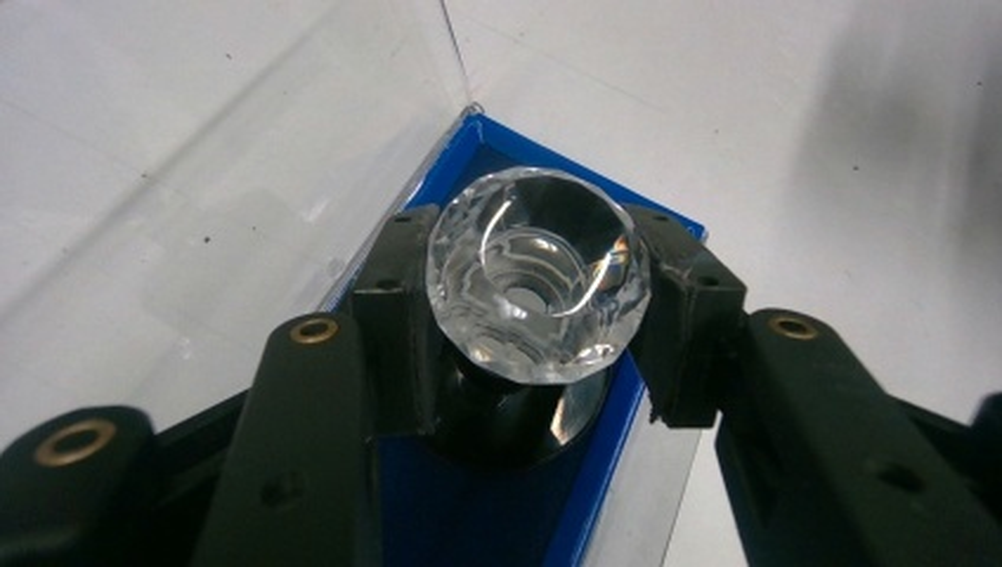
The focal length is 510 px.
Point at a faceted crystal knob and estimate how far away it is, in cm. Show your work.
Pixel: (537, 256)
Opposite edges: (537, 168), (537, 383)
Apparent span = 383 − 168 = 215 px
True span ≈ 4.1 cm
Distance from the camera = focal length × true span / apparent span = 510 × 4.1 / 215 = 9.7 cm
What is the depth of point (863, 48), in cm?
23.3
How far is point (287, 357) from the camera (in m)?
0.071
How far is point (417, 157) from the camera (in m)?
0.172
